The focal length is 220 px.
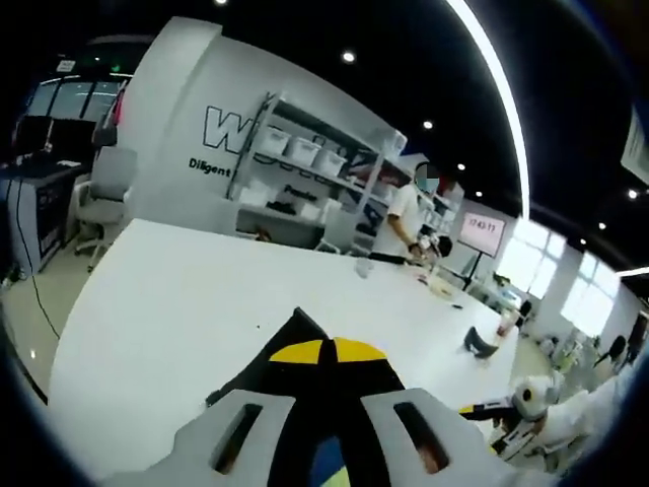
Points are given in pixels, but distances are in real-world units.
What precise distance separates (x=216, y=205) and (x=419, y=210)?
4.901 feet

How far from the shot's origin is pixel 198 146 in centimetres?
193.4

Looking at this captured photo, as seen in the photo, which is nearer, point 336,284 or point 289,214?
point 336,284

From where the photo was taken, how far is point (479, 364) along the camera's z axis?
574mm

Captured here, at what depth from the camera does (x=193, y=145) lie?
189.4cm

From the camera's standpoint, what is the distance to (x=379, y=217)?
12.418 feet

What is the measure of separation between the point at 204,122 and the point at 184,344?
2469 mm

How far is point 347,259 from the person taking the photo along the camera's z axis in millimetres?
1317

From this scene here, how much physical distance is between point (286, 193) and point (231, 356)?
103.03 inches

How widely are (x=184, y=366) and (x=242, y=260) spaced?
1.750 ft

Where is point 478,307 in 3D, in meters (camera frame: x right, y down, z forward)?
(1.155, 0.501, 1.319)

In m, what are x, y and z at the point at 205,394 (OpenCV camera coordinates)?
(-0.203, 0.247, 0.243)

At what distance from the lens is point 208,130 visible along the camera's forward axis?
1.920 meters

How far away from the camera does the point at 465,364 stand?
0.564 meters

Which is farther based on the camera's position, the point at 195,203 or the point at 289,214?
the point at 289,214

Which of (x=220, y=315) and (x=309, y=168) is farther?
(x=309, y=168)

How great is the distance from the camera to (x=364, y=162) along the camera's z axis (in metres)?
3.168
